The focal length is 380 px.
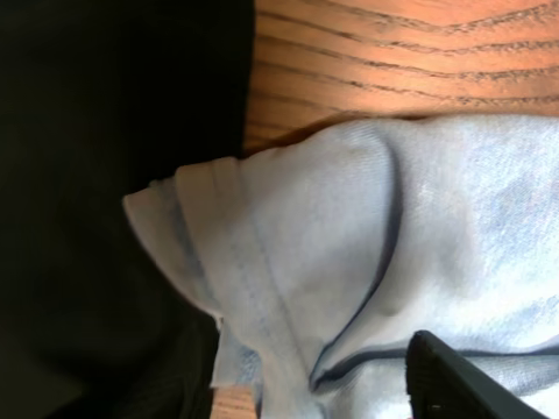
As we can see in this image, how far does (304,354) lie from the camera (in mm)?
120

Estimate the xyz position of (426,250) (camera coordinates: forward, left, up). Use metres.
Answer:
(0.109, -0.044, -0.012)

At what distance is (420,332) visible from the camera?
8.7cm

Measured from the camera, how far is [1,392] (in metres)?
0.131

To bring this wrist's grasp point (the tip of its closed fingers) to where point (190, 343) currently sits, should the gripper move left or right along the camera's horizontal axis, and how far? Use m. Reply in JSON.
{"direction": "left", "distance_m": 0.026}

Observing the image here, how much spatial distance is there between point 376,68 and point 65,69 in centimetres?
8.5

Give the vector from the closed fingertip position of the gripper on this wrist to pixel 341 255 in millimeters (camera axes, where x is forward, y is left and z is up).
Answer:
(16, -13, 21)

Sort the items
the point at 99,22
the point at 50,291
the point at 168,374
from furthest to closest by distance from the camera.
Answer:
the point at 50,291, the point at 99,22, the point at 168,374

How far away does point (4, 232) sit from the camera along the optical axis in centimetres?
11.5

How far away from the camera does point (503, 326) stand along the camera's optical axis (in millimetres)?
119

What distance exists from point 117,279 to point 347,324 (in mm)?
72

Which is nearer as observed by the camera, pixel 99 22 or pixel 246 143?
pixel 99 22

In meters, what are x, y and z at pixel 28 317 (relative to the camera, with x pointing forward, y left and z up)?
(0.120, 0.076, -0.033)

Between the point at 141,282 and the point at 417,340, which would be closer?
the point at 417,340

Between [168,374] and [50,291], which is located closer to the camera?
[168,374]

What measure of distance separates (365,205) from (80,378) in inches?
4.13

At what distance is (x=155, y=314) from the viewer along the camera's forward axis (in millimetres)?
120

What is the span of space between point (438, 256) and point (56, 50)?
11.7 cm

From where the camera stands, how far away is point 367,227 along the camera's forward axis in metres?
0.109

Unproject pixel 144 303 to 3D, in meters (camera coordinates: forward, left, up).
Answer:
(0.119, 0.041, -0.029)

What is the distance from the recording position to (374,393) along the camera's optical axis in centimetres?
12.4

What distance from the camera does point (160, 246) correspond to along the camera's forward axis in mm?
107

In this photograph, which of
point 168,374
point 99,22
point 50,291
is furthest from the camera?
point 50,291

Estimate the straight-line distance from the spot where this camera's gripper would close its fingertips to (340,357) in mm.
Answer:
33

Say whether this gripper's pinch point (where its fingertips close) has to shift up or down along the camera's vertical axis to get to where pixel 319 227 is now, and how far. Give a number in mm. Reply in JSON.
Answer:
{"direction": "up", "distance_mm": 29}

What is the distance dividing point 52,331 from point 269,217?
7.7 cm

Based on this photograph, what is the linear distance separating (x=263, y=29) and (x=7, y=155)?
0.080 meters
